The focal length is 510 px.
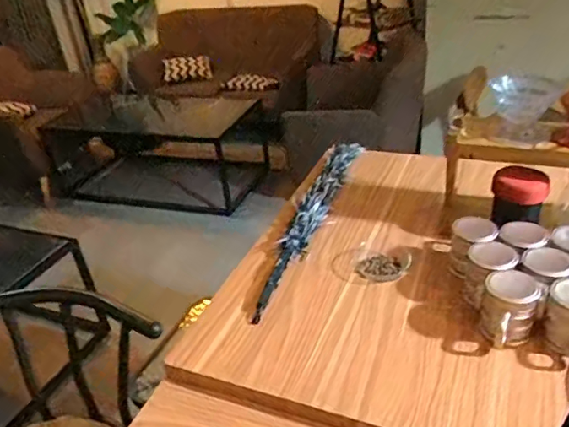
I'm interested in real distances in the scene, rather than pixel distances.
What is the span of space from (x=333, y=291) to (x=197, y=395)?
28.1cm

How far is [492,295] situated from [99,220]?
2.207 metres

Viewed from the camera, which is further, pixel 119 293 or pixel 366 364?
pixel 119 293

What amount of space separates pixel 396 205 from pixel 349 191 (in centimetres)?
11.0

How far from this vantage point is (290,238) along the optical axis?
993 mm

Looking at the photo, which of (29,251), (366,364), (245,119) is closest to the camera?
(366,364)

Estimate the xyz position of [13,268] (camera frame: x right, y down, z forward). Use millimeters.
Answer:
(-1099, 225, 2081)

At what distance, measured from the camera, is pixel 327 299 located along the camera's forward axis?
87.2 cm

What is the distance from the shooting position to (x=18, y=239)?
6.788ft

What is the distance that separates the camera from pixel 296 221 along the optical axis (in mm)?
1016

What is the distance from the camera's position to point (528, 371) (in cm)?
70.1

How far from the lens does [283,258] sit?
953mm

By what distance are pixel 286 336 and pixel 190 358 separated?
0.152m

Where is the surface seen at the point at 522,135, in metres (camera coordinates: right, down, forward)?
(0.411, -0.135, 0.883)

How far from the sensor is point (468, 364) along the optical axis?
730 millimetres

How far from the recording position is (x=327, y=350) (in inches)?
30.72

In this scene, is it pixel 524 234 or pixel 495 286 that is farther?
pixel 524 234

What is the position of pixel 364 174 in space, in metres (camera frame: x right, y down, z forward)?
(0.191, -0.094, 1.227)

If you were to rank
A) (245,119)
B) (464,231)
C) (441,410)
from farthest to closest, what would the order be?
(245,119)
(464,231)
(441,410)

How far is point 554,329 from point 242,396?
0.452 m

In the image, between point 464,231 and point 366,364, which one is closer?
point 366,364

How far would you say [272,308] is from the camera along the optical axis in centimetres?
85.9

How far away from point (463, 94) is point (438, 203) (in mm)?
1654
